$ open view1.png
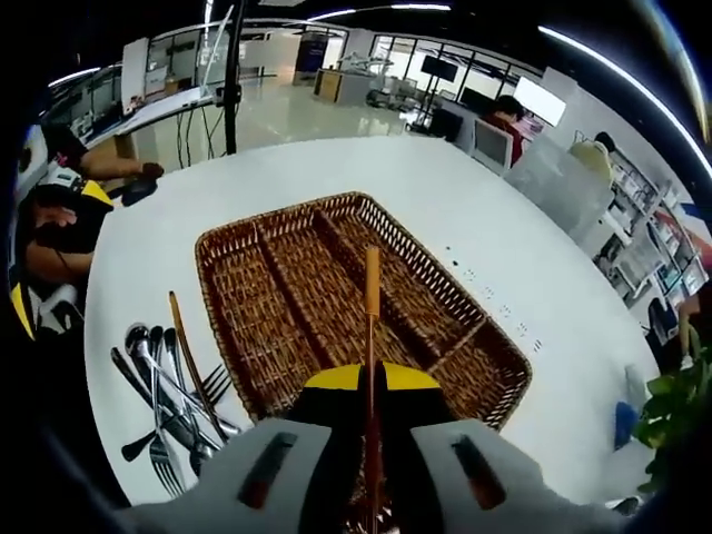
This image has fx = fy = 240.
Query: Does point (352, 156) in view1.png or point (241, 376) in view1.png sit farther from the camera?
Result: point (352, 156) in view1.png
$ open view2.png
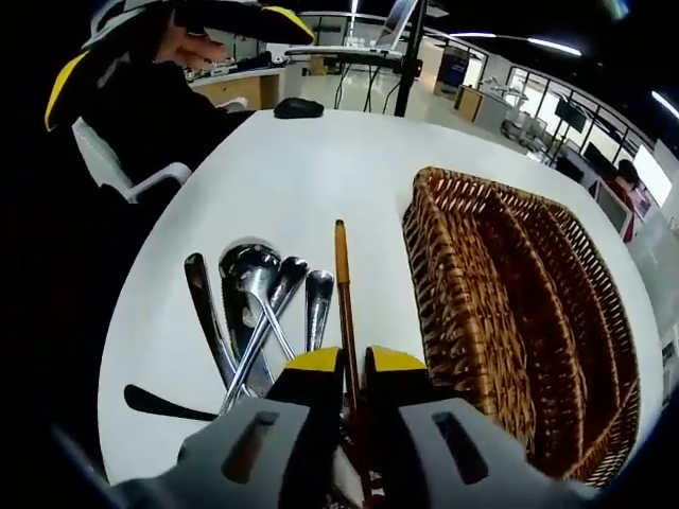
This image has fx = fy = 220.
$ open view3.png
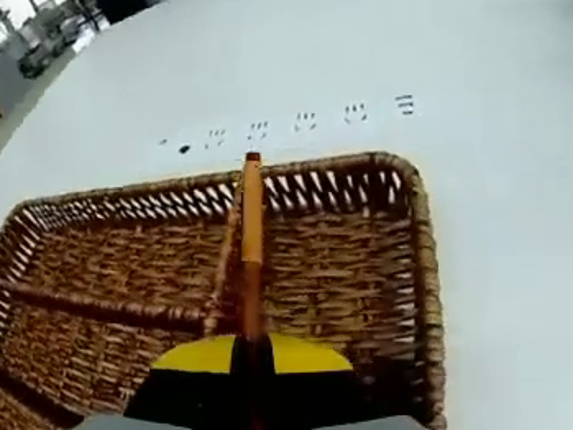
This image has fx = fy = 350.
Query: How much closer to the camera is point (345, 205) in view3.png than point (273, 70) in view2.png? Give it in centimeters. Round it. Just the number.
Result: 97
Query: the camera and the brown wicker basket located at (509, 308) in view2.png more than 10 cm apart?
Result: Yes
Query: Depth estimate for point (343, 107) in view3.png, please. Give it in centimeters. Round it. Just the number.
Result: 28
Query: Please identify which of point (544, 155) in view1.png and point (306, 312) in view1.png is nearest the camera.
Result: point (306, 312) in view1.png
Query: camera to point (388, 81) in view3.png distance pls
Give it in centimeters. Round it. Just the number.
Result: 28
